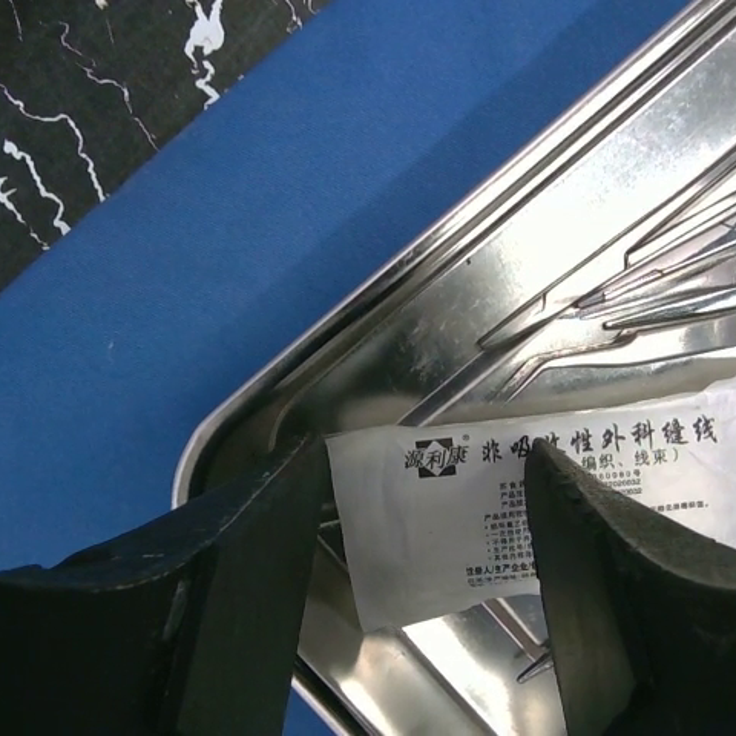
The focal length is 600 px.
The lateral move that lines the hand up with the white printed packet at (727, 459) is 7.8 cm right.
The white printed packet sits 15.2 cm from the camera.
